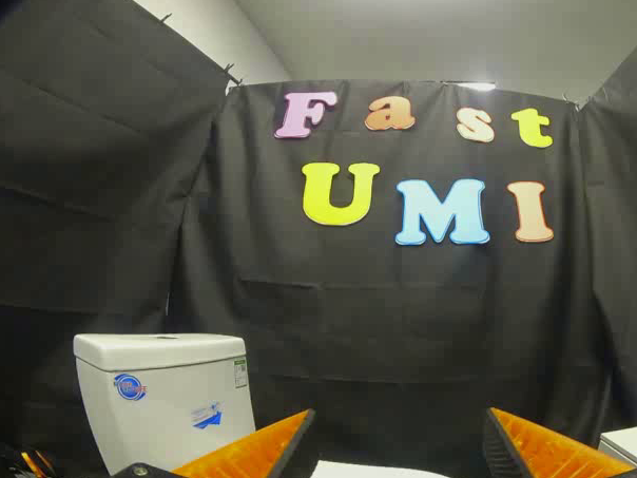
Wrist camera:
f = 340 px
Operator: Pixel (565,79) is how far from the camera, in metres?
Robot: 1.81
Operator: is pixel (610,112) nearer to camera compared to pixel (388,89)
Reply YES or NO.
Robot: YES
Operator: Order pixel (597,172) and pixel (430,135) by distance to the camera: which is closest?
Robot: pixel (597,172)
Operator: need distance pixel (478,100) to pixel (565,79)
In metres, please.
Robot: 1.29
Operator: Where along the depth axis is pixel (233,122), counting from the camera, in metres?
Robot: 1.61
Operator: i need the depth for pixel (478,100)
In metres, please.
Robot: 1.42
